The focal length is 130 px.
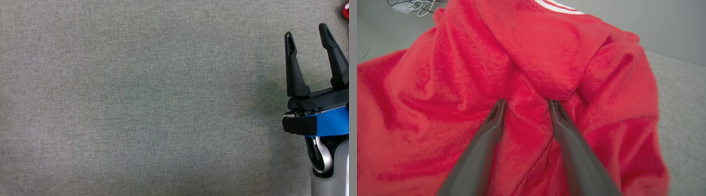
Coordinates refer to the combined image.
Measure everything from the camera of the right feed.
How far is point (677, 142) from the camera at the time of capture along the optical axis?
84mm

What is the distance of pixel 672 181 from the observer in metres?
0.073

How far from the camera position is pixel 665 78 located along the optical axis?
0.113 meters

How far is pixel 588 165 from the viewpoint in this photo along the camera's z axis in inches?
2.38

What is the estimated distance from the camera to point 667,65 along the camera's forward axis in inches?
4.80

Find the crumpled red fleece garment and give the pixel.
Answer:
(547, 54)

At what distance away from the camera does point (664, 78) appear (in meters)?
0.113

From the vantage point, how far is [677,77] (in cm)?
11.2

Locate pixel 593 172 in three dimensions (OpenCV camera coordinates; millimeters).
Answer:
(28, 34, 58)

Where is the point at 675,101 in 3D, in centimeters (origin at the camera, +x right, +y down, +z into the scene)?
(11.4, 0.5, 10.0)

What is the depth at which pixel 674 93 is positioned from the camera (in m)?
0.104
